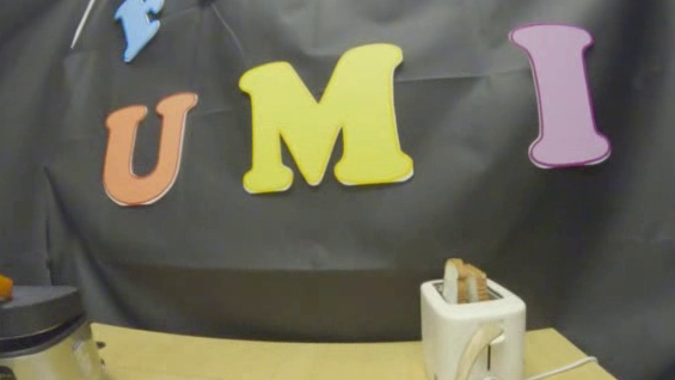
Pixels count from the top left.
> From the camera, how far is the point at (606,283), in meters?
About 0.607m
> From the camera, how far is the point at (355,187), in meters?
About 0.754m
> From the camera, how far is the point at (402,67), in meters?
About 0.739m
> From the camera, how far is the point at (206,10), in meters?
About 0.971m
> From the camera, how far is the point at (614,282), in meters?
About 0.598m
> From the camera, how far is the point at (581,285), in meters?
About 0.635m
